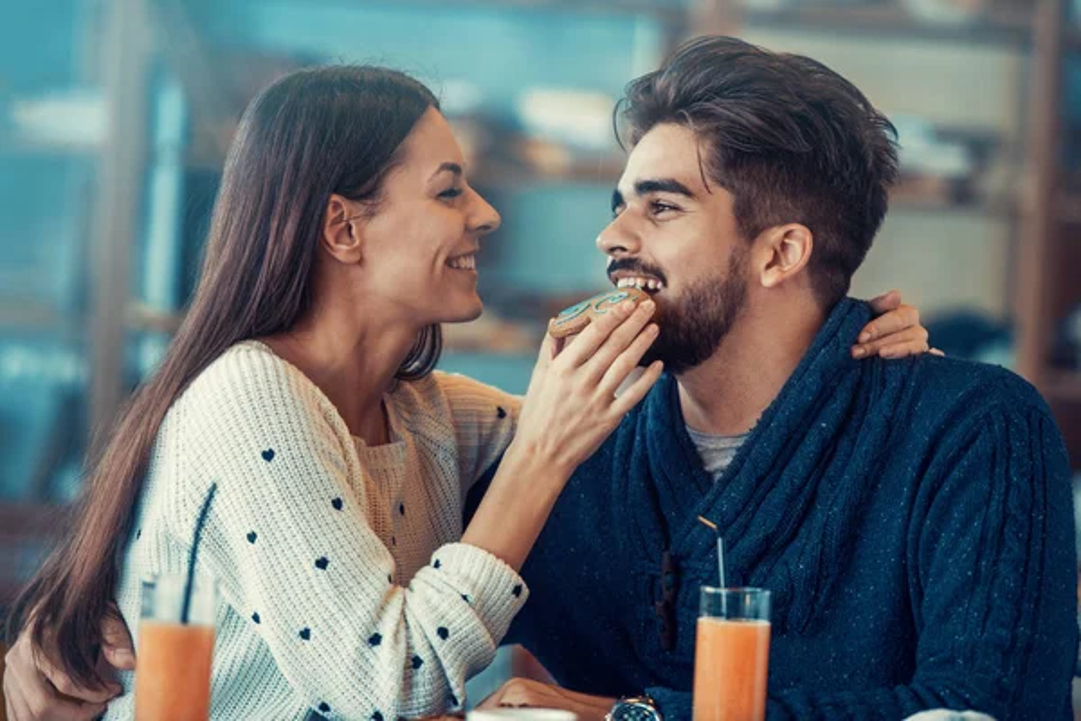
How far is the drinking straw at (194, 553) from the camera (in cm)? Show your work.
Opposite edges: (212, 482), (183, 624)
Actual size ≈ 11.9 cm
Size in pixels = √((212 − 183)² + (624 − 482)²) = 145 px
Focal length ≈ 2500 px
Distance from the camera = focal length × actual size ÷ size in pixels = 2500 × 11.9 ÷ 145 = 205.2 cm
